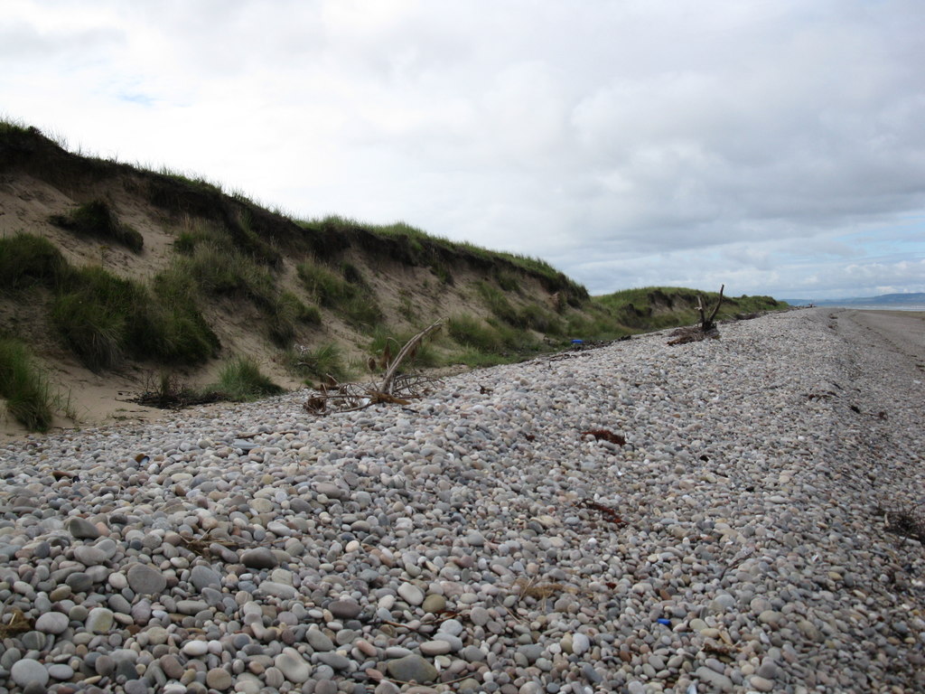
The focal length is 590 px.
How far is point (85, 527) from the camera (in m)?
2.900
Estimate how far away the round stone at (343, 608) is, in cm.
277.1
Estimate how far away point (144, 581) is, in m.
2.641
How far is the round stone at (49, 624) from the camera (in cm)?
228.7
